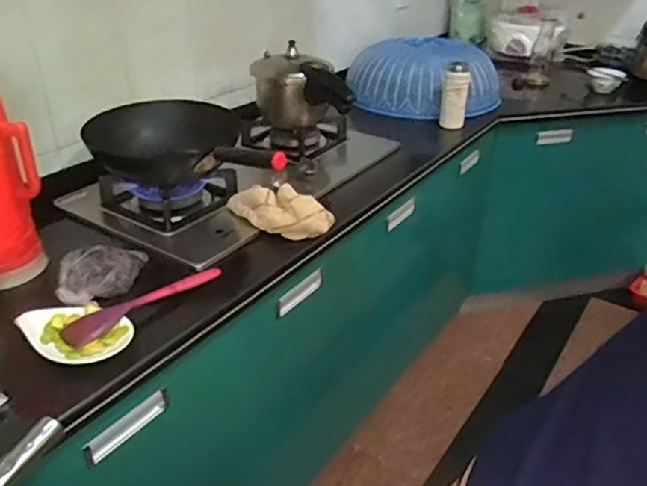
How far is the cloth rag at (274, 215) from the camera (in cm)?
109.0
